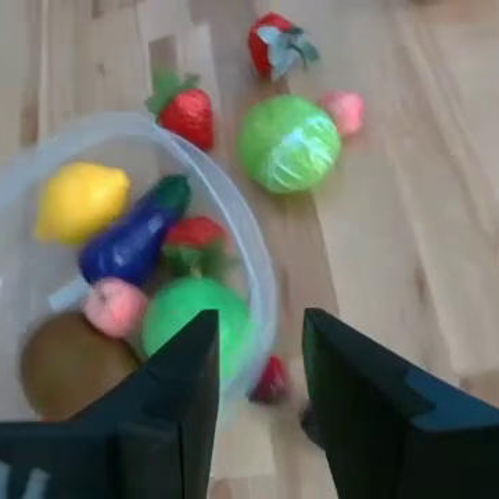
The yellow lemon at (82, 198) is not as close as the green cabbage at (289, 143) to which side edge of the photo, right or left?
right
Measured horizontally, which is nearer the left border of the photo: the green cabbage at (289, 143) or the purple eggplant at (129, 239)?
the purple eggplant
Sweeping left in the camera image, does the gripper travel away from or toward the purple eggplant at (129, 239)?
toward
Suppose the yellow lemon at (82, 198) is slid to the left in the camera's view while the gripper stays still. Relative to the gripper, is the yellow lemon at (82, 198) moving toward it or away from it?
away from it
